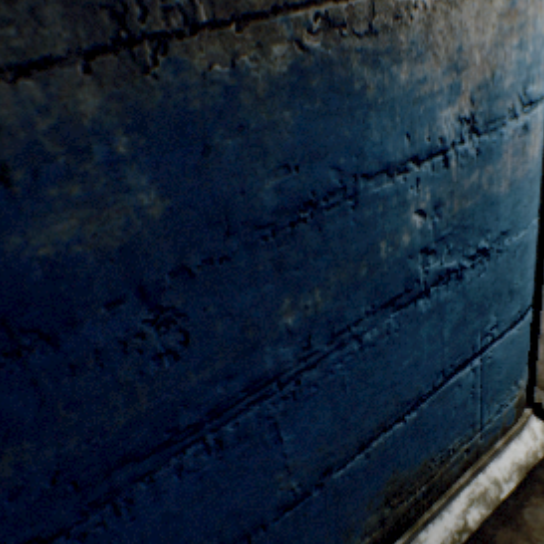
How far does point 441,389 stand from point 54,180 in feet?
3.82

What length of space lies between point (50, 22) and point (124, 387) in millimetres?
523

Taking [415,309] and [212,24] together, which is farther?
[415,309]

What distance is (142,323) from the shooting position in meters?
1.05

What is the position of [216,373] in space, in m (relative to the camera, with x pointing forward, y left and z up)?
(1.17, 0.09, -0.19)

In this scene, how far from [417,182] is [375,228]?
5.9 inches

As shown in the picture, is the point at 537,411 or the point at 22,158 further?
the point at 537,411

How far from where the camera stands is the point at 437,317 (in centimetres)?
158

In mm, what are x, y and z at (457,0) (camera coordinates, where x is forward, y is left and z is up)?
(1298, -381, 543)

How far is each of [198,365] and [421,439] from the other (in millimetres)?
834

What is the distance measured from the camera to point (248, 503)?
1321 mm

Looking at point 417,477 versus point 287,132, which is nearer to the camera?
point 287,132

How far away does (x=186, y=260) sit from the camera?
1069 millimetres

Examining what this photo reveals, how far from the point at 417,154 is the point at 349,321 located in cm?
39

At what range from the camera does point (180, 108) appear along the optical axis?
0.99 m

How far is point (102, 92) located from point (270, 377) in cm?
60

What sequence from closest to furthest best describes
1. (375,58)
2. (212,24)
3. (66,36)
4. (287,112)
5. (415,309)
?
(66,36)
(212,24)
(287,112)
(375,58)
(415,309)

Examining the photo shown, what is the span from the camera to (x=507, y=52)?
145 cm

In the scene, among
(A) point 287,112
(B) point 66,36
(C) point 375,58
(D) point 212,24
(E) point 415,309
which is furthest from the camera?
(E) point 415,309

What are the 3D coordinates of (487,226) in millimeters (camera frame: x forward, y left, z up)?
(1608, -565, 118)

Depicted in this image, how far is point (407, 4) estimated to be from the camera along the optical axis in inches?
47.9

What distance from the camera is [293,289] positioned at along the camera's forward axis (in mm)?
1236

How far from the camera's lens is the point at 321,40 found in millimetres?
1117
